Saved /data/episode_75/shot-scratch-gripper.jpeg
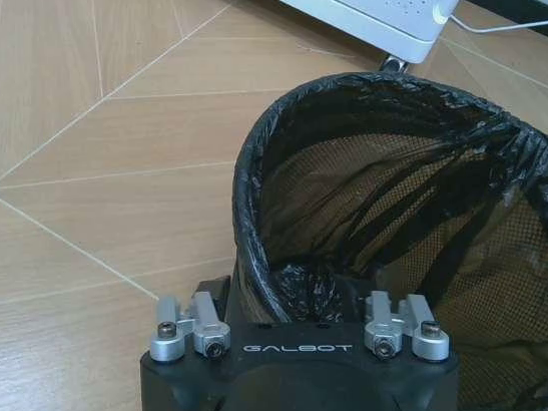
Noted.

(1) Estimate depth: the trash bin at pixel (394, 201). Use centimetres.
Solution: 34.7 cm.
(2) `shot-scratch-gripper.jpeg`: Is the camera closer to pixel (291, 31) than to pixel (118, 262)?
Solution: No.
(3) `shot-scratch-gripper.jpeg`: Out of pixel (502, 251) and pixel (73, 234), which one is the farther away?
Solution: Pixel (73, 234).
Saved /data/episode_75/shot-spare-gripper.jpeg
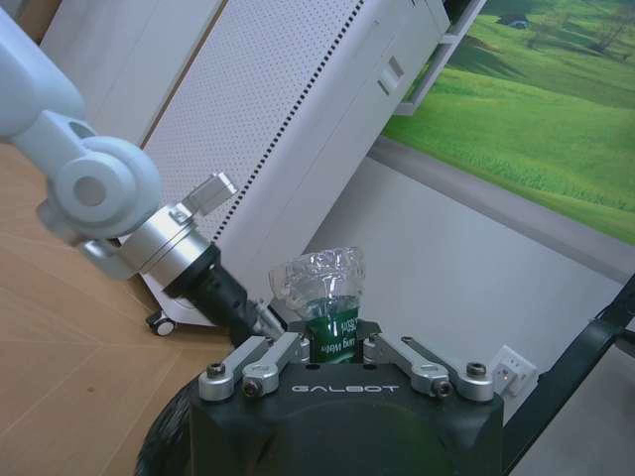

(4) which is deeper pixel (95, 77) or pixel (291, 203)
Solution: Pixel (95, 77).
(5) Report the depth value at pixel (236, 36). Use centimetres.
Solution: 106.7 cm.
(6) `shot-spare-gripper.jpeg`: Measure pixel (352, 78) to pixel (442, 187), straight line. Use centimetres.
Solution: 43.4 cm.
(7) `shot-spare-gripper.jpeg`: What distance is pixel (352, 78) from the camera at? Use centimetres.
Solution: 89.1 cm.
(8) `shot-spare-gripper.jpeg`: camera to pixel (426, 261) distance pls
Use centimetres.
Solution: 110.8 cm.
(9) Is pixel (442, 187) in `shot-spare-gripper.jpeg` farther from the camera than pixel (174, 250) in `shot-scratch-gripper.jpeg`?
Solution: Yes.
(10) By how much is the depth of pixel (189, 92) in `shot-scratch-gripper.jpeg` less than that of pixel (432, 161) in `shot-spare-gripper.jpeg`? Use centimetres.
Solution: 56.7 cm.
